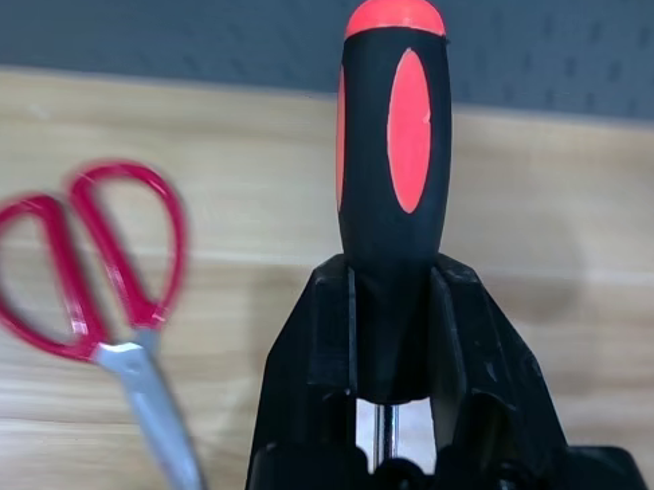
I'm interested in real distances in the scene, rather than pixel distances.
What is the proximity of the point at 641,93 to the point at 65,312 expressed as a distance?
0.974 ft

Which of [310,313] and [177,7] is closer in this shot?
[310,313]

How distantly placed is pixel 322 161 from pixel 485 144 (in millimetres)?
90

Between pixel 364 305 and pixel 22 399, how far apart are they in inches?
6.70

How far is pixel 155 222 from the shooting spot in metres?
0.252

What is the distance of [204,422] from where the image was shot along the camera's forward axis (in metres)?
0.217

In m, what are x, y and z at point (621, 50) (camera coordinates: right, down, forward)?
(0.139, -0.092, 0.242)

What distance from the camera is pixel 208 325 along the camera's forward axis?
23.4 centimetres

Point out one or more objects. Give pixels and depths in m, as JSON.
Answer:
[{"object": "red-handled scissors", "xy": [128, 282], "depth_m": 0.237}, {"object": "screwdriver", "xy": [395, 148], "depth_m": 0.112}]

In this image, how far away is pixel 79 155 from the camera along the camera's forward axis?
26.3 centimetres

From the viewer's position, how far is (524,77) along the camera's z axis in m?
0.262

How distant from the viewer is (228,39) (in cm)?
24.9

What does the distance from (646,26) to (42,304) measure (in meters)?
0.292

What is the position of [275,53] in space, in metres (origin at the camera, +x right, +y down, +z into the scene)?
(-0.024, -0.092, 0.256)

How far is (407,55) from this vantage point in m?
0.112

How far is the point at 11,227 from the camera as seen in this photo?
24.5cm
